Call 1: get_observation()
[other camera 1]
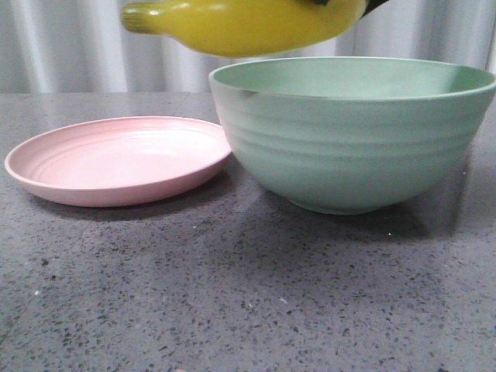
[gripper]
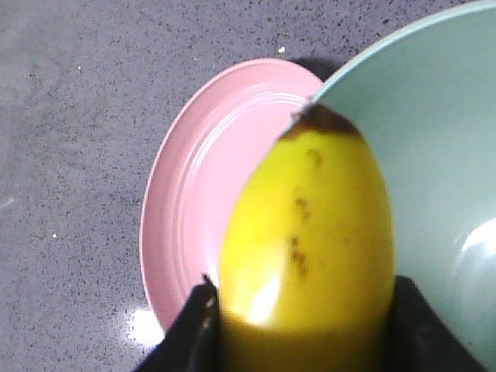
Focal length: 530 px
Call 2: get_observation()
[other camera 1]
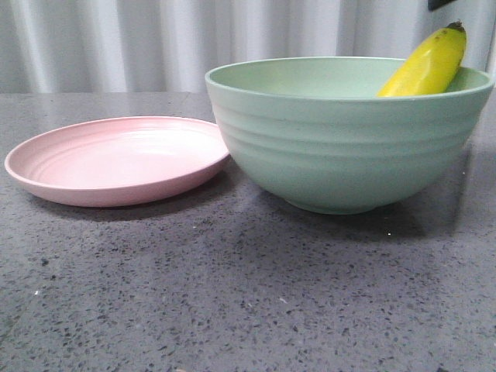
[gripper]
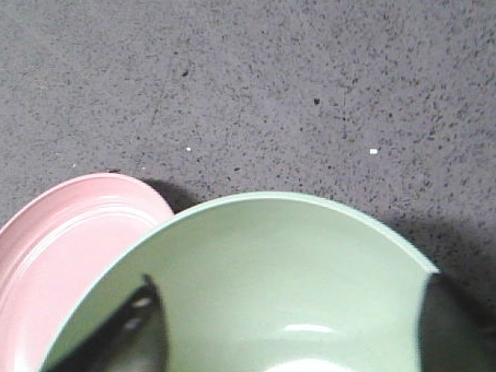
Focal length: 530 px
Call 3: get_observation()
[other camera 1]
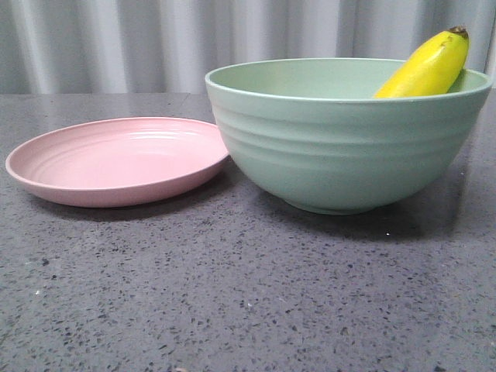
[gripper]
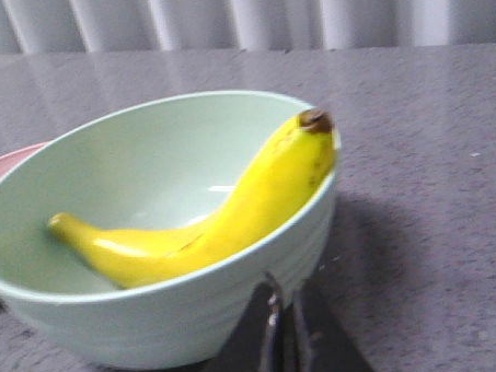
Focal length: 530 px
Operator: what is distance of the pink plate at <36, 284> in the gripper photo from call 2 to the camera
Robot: ~16.0 inches
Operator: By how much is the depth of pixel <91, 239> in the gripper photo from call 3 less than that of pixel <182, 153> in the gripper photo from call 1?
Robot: 3.4 inches
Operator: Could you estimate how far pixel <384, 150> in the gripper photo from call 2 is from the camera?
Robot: ~12.4 inches
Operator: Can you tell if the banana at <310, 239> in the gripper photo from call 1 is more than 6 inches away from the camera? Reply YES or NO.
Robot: NO
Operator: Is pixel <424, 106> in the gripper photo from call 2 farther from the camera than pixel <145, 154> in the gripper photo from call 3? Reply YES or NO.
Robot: NO
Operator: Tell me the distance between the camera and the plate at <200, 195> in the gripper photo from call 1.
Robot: ~16.1 inches
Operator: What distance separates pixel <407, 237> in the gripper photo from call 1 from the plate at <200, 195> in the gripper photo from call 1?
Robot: ~7.8 inches
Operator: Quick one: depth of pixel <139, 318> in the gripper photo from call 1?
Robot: ~17.6 inches
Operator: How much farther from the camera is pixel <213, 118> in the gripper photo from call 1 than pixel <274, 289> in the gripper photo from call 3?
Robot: 11.5 inches
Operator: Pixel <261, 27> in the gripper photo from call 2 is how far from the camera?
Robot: ~16.5 inches
